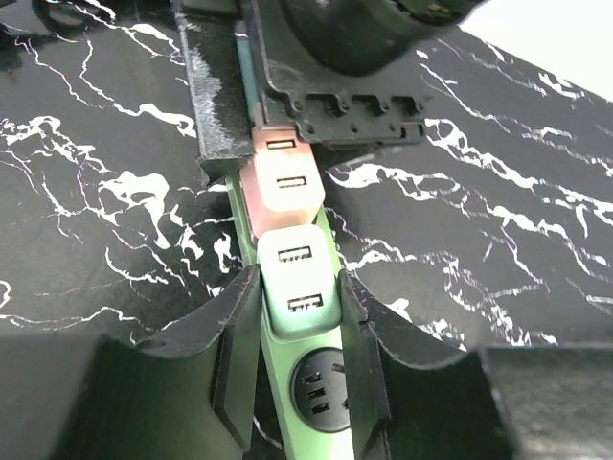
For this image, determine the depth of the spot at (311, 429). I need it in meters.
0.165 m

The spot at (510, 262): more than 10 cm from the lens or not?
Yes

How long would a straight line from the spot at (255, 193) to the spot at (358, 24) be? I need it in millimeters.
68 mm

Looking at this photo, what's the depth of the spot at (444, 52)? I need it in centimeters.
30.3 cm

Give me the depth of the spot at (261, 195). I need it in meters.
0.139 m

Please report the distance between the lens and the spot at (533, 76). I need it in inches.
12.1 in

